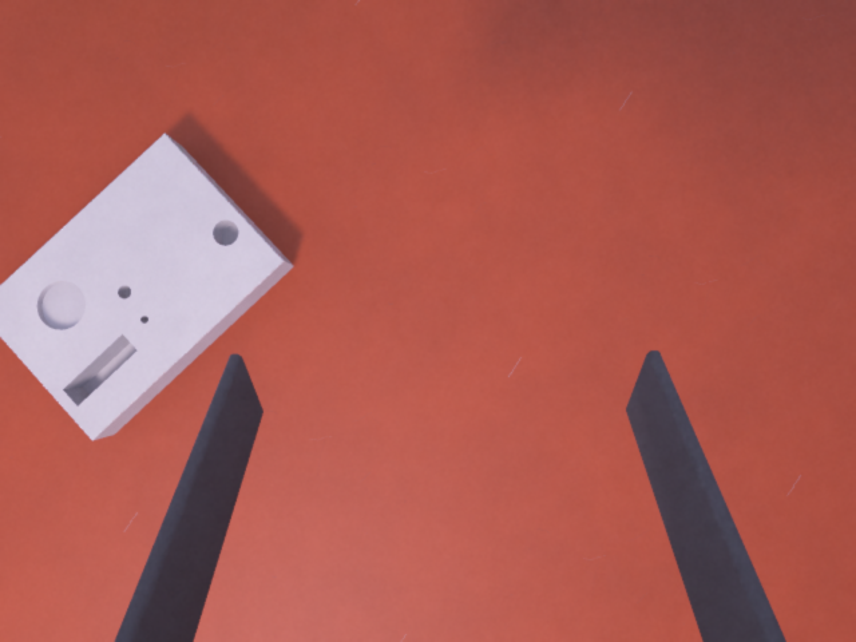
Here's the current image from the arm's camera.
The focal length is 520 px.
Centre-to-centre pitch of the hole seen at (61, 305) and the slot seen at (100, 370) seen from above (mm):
40
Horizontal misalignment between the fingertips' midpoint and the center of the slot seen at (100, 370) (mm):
178
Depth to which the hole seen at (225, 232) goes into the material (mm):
11
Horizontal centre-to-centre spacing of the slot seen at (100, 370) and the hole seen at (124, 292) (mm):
43
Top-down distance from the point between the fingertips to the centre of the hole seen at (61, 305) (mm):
202
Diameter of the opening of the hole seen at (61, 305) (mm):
26
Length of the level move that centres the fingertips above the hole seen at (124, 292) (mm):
171
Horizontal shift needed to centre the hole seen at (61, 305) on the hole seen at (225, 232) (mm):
95
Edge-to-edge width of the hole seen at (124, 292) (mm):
7
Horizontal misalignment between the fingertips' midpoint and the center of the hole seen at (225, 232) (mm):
133
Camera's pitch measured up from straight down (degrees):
3
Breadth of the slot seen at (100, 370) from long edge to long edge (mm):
12
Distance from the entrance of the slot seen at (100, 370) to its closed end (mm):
15
